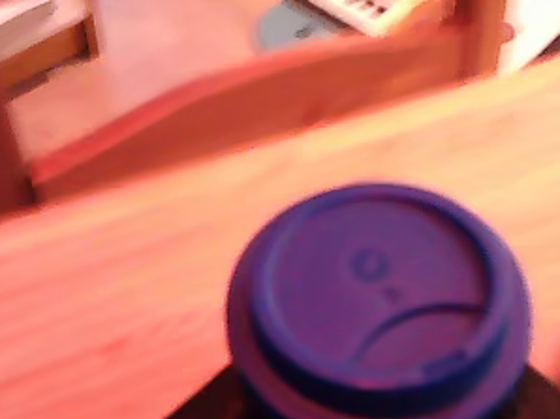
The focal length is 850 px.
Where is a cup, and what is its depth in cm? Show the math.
Position in the image: (380, 318)
Endpoints: (268, 410), (506, 248)
Apparent size = sqrt((506 - 268)^2 + (410 - 248)^2) = 288 px
Real size: about 3.3 cm
Depth = focal length * real size / apparent size = 850 * 3.3 / 288 = 9.7 cm
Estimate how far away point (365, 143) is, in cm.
29.6
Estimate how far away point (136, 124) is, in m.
0.445
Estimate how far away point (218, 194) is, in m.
0.277
